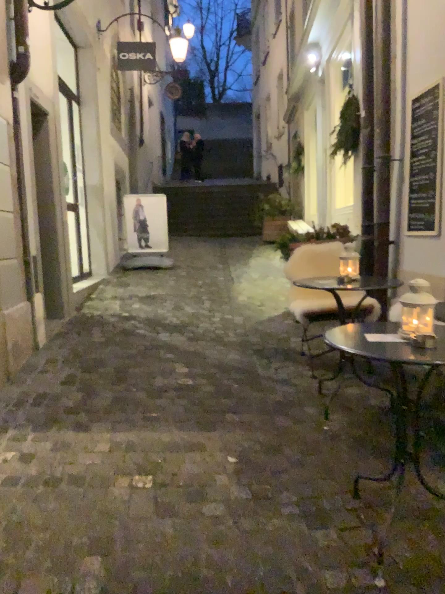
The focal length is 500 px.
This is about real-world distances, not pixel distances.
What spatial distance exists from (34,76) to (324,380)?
135 inches

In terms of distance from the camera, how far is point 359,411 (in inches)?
111

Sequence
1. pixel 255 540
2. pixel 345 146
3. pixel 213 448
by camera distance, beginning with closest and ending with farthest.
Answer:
pixel 255 540 → pixel 213 448 → pixel 345 146

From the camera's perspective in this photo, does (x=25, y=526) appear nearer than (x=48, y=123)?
Yes

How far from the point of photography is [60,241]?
15.5 feet

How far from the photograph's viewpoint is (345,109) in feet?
15.5

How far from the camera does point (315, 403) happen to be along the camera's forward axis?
2953 mm

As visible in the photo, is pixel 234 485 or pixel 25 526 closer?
pixel 25 526

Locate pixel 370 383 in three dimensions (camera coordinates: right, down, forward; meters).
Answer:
(0.94, 0.58, 3.13)

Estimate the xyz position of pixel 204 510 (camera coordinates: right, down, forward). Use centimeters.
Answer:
(-7, 89, 200)

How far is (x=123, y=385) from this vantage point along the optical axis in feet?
10.5

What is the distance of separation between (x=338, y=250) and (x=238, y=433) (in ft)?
5.16

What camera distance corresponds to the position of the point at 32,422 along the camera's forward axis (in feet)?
8.80

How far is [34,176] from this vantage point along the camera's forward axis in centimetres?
444

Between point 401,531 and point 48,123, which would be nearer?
point 401,531

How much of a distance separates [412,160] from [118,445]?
2.70 meters

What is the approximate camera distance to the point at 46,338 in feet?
13.5

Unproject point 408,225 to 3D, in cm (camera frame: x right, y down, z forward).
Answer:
(136, -48, 362)

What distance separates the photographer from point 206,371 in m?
3.49

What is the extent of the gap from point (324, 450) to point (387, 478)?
1.16 ft

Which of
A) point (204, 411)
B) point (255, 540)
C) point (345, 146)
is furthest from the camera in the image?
point (345, 146)

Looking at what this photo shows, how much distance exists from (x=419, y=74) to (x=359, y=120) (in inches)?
34.6

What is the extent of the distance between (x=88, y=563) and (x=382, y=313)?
1914 mm
